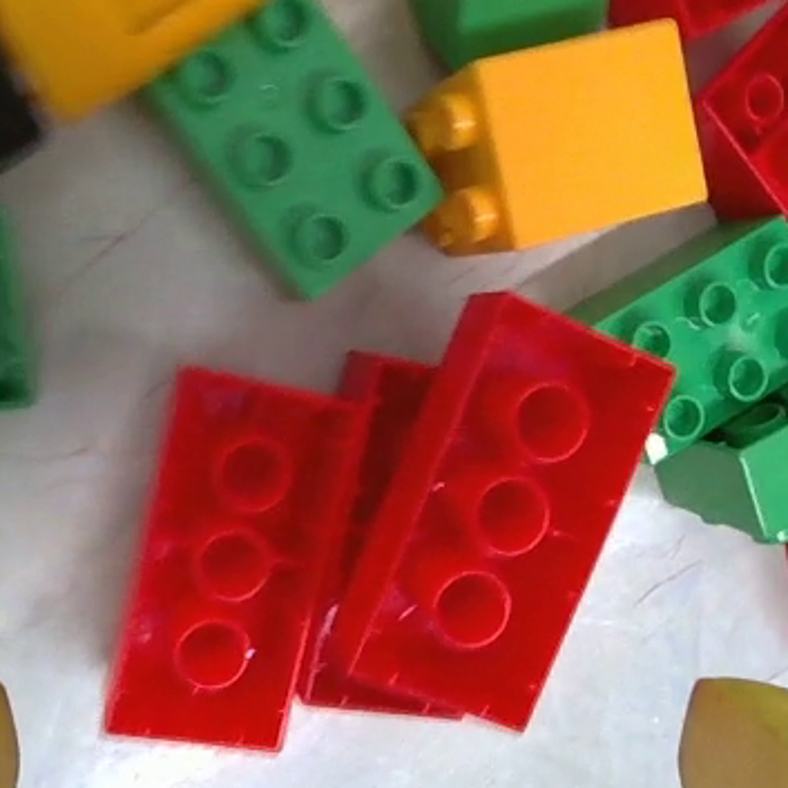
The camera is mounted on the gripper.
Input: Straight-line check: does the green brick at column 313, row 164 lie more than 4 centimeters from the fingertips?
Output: yes
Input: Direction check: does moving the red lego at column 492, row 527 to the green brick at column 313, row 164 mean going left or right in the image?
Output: left
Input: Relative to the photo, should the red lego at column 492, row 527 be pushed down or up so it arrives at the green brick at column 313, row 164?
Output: up
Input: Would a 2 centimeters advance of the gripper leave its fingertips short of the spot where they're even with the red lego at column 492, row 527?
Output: yes
